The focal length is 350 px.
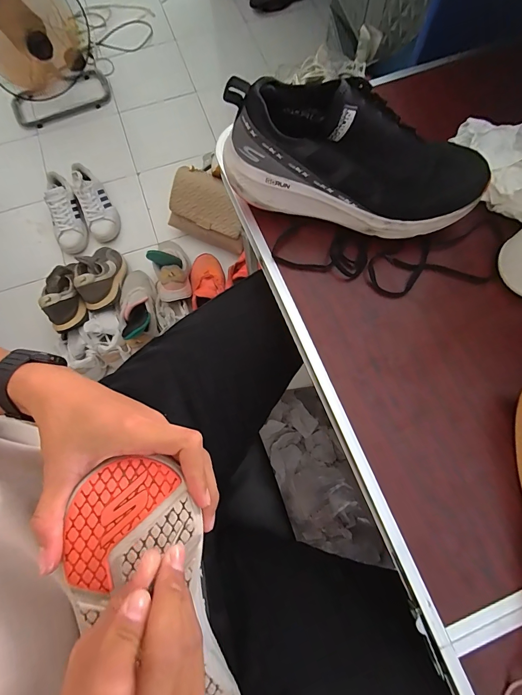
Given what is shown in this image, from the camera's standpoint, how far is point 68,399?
0.845 feet

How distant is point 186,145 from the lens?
131.7 cm

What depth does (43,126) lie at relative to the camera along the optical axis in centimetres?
120.9

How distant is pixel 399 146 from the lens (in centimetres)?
35.5

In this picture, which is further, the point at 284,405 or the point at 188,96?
the point at 188,96

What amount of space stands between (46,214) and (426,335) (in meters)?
1.180

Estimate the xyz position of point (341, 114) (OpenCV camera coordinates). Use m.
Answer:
(0.075, -0.220, 0.327)

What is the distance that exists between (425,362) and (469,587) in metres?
0.202

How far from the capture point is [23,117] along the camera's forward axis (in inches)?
47.46

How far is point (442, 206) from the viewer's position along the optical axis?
1.193 ft

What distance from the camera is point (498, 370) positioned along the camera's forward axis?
1.213 feet

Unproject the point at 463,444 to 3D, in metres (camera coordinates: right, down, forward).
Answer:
(0.196, 0.094, 0.336)

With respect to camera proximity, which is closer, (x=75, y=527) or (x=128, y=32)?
(x=75, y=527)

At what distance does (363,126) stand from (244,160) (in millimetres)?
122

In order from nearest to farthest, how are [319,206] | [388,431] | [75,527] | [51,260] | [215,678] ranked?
[75,527]
[215,678]
[388,431]
[319,206]
[51,260]

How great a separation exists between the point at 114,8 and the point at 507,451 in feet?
6.443

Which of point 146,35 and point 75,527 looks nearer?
point 75,527

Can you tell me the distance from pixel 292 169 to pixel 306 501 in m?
0.537

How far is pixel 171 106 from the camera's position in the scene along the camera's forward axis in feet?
4.166

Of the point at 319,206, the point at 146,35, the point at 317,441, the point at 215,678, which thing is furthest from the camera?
the point at 146,35

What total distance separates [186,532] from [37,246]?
113.7 centimetres

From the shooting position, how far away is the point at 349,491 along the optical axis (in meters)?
0.617

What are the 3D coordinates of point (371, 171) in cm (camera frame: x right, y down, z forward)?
(11.3, -18.1, 35.8)
